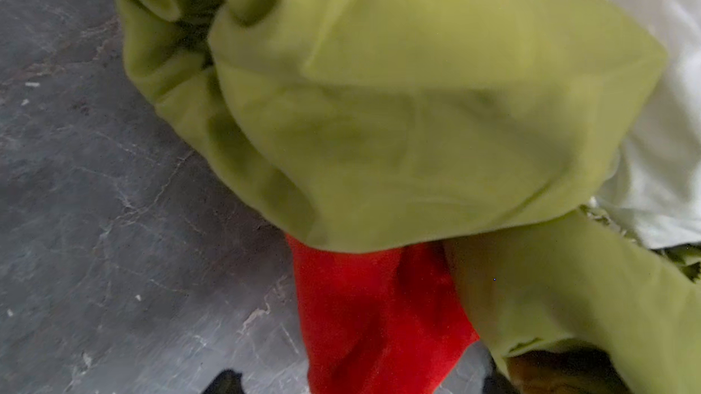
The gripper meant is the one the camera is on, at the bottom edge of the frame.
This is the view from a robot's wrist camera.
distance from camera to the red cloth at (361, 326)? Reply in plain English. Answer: It's roughly 4.6 in from the lens.
